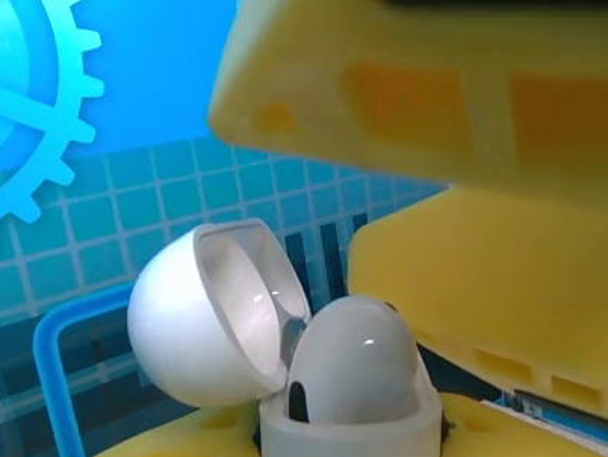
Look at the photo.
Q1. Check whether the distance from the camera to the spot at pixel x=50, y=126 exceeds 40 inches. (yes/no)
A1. No.

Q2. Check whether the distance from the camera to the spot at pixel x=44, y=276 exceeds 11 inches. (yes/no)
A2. Yes.

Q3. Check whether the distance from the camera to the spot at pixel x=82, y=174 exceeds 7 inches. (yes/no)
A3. Yes.

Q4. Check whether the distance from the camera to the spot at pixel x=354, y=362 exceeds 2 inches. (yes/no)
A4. Yes.

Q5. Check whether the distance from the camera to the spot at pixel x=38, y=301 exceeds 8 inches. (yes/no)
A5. Yes.

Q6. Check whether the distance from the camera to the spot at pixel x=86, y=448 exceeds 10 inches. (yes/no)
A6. Yes.

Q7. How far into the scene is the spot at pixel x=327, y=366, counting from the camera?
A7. 2.7 inches.

